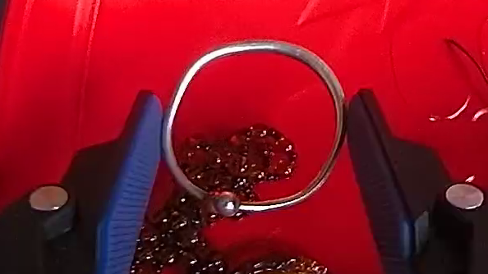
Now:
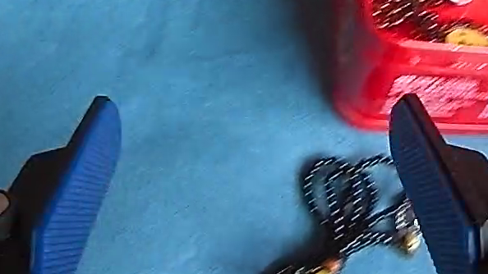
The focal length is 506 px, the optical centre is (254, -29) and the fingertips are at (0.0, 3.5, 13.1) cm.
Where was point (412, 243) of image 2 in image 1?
out of view
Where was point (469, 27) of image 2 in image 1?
[287, 269]
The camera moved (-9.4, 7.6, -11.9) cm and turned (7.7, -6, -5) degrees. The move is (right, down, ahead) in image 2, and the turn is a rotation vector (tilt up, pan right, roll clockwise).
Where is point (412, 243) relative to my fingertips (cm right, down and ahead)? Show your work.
In image 1: out of view, so can't triangulate
Depth by eye ≈ 17.1 cm
Right of the camera ≈ 6.2 cm
Down from the camera ≈ 10.7 cm
From the fingertips = (right, down, depth) − fingertips = (6.2, 10.7, 17.1) − (0.0, 3.5, 13.1) = (6.2, 7.2, 4.0) cm
Is that point where the fingertips would close? no
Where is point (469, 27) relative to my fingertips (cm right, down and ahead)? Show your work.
In image 1: (287, 269)
Lens distortion: large, but it mostly cancels out here
With the camera's turn undone = (287, 269) rotated by (-7.7, 6, 5) degrees = (314, 377)
Parallax in y = 377 − 27 = 350 px
Pixels from centre = 377 − (-29) = 406 px
Depth = (focal length × move down − pixels from centre × move ahead) ÷ parallax = (506 × 7.6 − 406 × (-11.9)) ÷ 350 = (3845.6 − (-4831.4)) ÷ 350 = 8677 ÷ 350 = 24.8 cm
Right of the camera ≈ 11.3 cm
Down from the camera ≈ 3.0 cm
From the fingertips = (right, down, depth) − fingertips = (11.3, 3.0, 24.8) − (0.0, 3.5, 13.1) = (11.3, -0.5, 11.7) cm
Is that point where the fingertips would close? no
